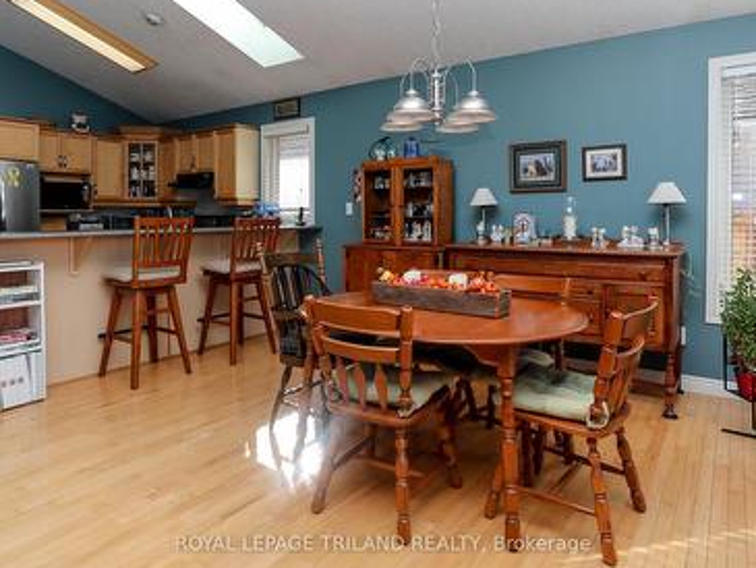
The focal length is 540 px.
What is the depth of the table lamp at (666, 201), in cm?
329.3
